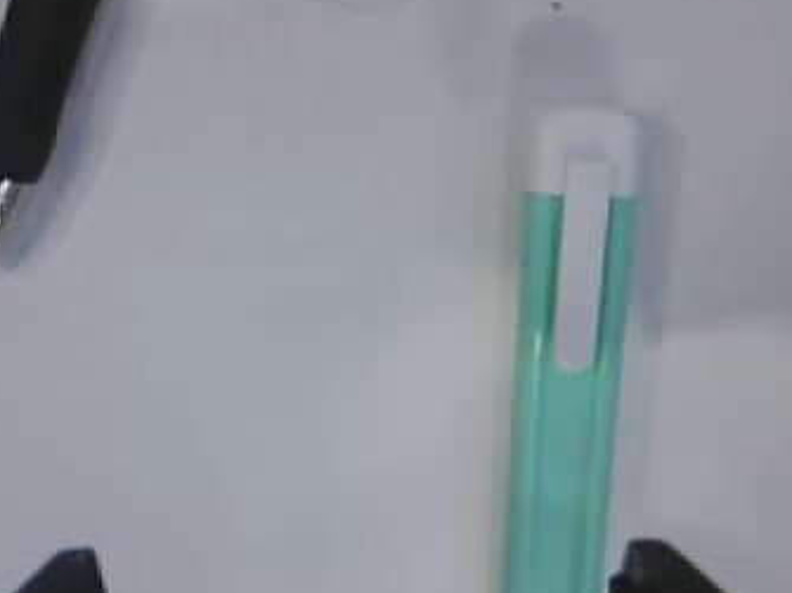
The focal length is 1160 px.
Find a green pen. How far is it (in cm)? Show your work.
Location: (582, 197)
Edge pixels: (511, 484), (608, 491)
Size in the image = √((608 - 511)² + (491 - 484)²) = 97 px
True size ≈ 1.4 cm
Depth = focal length · true size / size in the image = 1160 · 1.4 / 97 = 16.7 cm
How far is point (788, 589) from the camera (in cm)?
18.7
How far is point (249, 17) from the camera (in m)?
0.167
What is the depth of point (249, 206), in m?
0.174
